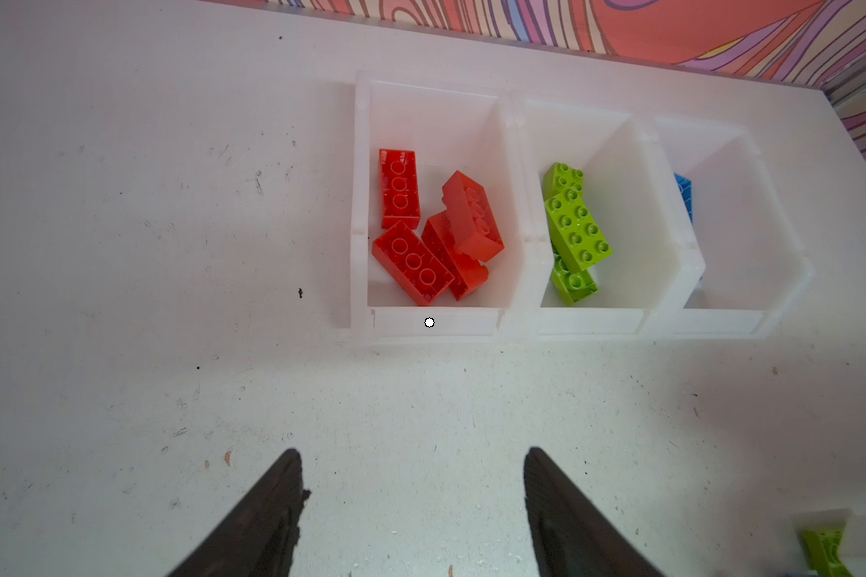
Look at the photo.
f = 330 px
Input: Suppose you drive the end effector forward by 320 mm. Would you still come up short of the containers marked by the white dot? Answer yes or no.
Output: no
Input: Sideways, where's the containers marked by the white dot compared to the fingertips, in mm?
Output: Approximately 13 mm right.
